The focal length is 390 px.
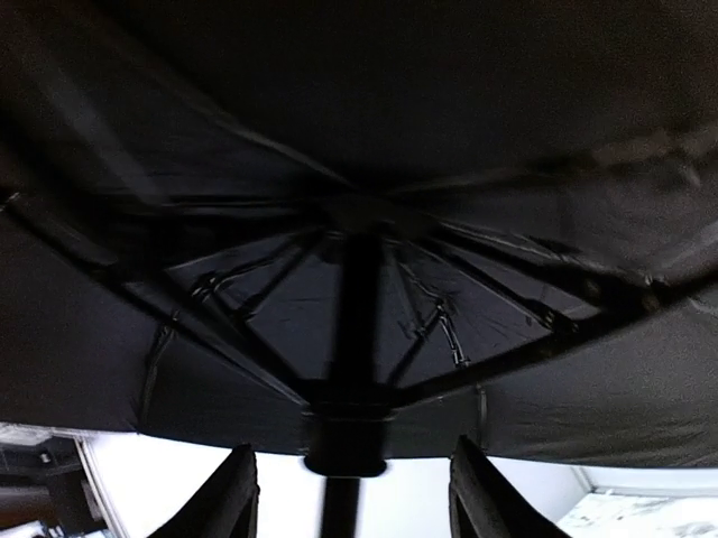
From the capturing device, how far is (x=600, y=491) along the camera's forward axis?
648 millimetres

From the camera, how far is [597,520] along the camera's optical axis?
0.55 meters

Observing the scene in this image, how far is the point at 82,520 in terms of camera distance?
0.70 m

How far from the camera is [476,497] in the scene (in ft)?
0.23

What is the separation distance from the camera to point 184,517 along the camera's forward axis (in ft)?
0.19

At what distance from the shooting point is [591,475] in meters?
0.71

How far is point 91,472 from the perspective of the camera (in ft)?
2.33

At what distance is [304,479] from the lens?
72.1 centimetres

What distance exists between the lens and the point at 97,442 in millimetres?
743

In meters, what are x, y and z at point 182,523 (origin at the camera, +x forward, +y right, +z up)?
(0.056, -0.031, -0.048)
